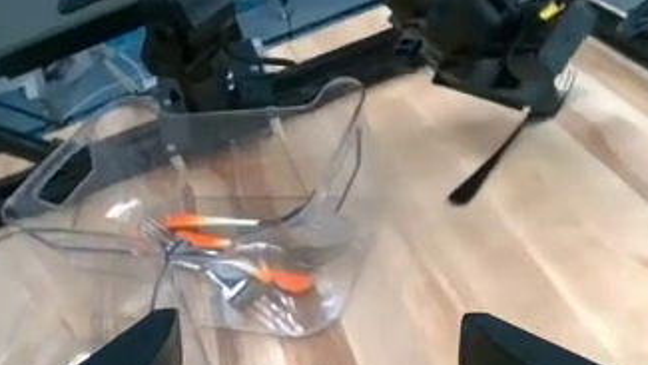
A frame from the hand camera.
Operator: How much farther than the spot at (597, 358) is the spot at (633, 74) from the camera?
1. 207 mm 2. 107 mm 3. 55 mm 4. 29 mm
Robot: 1
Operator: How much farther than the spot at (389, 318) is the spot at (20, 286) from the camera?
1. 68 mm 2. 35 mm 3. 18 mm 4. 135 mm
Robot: 4
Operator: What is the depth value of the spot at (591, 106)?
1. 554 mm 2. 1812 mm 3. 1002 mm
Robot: 1
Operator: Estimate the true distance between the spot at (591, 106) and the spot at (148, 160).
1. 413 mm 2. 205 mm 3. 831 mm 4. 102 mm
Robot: 1
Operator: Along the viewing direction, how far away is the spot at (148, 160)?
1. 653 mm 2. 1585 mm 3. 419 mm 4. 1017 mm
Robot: 1
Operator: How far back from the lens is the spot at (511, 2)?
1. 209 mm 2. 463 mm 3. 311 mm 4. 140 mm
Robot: 2
